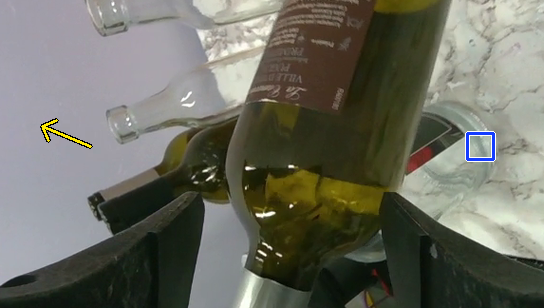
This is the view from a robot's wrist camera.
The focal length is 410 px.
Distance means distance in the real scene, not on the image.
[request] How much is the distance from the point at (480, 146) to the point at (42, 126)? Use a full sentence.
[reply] A string stretched from the point at (480, 146) to the point at (42, 126) would measure 25.5 in.
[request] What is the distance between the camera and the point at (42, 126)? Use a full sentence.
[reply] The depth of the point at (42, 126) is 27.1 in.
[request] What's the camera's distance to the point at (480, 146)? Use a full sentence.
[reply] The distance between the lens and the point at (480, 146) is 14.0 in.
